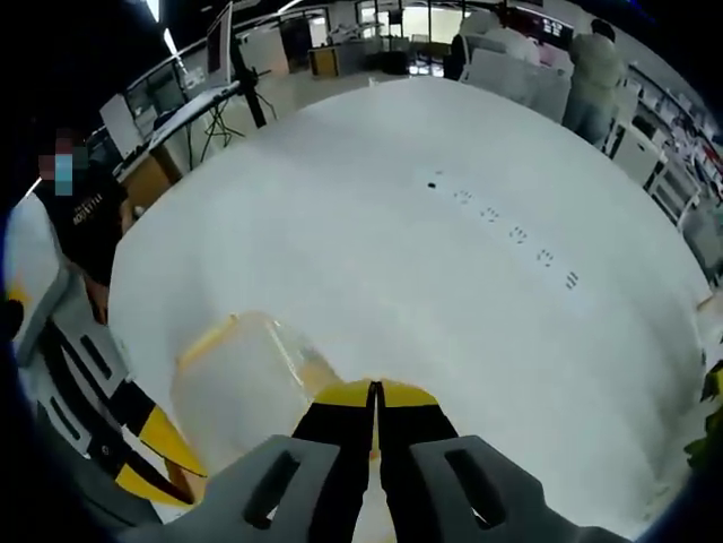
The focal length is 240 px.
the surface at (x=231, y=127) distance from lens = 26.9 inches
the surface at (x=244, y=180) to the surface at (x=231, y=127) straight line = 24.6 inches
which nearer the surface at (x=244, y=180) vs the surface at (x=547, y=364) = The surface at (x=547, y=364)
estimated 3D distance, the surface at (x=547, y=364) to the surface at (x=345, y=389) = 7.4 inches
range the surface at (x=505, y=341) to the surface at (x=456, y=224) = 5.4 inches
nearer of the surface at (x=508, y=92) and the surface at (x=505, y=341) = The surface at (x=505, y=341)
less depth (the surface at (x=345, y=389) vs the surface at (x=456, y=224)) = The surface at (x=345, y=389)
